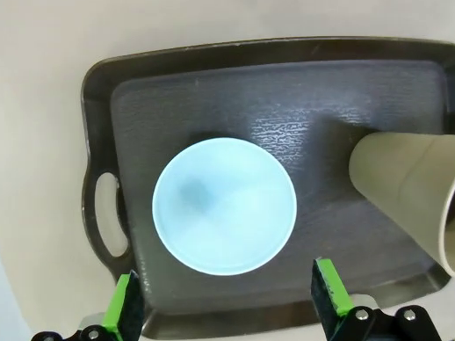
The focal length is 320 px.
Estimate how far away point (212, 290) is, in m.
0.320
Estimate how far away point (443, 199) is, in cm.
13.5
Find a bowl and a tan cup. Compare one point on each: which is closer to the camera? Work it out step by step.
Bowl: at (224, 206), depth ~ 28.2 cm
Tan cup: at (426, 197), depth ~ 15.1 cm
Depths: 15.1 < 28.2
Closer to the camera: tan cup
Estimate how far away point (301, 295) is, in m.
0.320
